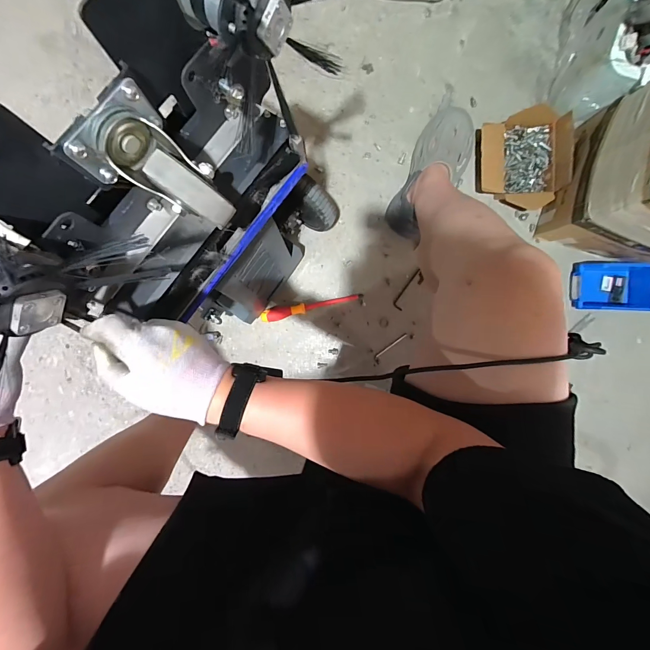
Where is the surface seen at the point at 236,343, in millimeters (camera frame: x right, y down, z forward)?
(-231, 46, 864)

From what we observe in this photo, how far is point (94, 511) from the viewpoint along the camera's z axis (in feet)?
1.323

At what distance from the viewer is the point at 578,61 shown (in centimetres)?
67.6

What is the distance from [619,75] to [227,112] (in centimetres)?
69.0

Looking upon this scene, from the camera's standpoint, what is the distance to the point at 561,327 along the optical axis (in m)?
0.360

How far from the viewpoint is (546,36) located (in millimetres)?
760

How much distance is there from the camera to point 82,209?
35.9cm

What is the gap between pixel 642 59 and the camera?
579 millimetres

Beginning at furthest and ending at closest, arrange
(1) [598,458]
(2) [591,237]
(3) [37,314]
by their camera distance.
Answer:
1. (1) [598,458]
2. (2) [591,237]
3. (3) [37,314]

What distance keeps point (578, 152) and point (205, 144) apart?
72.6 centimetres

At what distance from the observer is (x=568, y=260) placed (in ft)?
2.632

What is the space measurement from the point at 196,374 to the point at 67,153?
240 mm

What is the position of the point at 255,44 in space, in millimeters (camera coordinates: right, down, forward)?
(-67, -268, 306)

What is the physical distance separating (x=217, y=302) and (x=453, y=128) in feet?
2.103

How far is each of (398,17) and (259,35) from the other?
2.316ft

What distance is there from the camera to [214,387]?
33.1 centimetres

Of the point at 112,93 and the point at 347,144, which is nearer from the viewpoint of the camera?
the point at 112,93

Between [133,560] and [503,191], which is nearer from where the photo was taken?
[133,560]

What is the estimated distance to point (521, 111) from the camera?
29.08 inches

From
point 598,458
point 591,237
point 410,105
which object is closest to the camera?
point 591,237

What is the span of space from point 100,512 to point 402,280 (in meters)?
0.711

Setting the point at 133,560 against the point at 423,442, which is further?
the point at 133,560

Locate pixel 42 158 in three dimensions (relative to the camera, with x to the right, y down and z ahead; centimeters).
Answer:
(-26.5, -15.6, 29.9)
